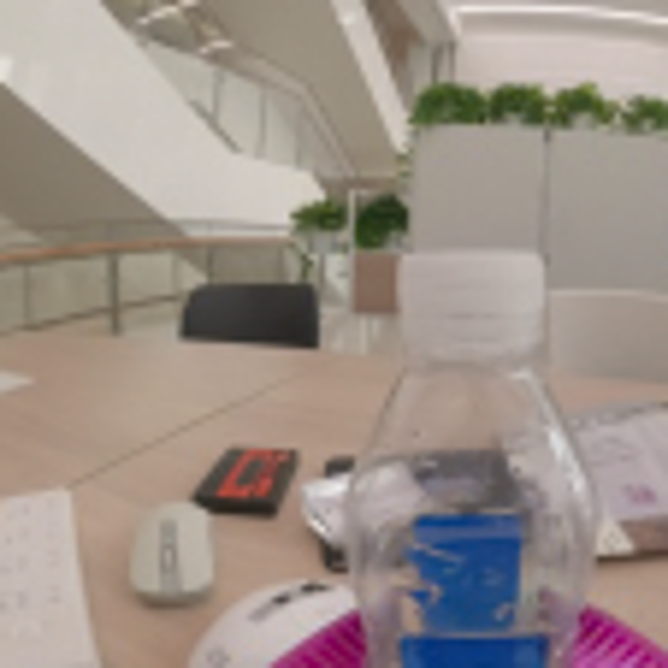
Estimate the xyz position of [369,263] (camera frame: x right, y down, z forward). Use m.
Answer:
(0.211, -0.451, 3.266)

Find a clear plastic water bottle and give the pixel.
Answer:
(469,629)

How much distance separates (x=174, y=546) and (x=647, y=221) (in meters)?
2.928

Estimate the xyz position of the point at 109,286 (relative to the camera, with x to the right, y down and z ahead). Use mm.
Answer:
(-1785, -406, 3751)

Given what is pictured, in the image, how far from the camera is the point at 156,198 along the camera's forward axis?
363.8 cm

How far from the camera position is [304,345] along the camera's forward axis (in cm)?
149.2

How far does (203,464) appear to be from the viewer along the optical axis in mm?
530

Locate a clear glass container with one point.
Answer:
[475,334]

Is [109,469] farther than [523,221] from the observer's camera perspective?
No

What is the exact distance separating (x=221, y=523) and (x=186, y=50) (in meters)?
4.783

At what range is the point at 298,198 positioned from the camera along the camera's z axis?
578.2cm

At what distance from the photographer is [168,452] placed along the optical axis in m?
0.564

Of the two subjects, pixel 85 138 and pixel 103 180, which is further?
pixel 103 180

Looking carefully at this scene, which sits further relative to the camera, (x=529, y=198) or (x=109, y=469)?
(x=529, y=198)

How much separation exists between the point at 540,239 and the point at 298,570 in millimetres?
2767

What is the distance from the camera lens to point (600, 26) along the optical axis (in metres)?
6.275

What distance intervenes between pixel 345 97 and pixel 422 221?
425.1 cm

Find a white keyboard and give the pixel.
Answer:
[44, 605]

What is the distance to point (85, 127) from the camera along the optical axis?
9.370 feet

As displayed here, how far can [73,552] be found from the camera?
297 mm
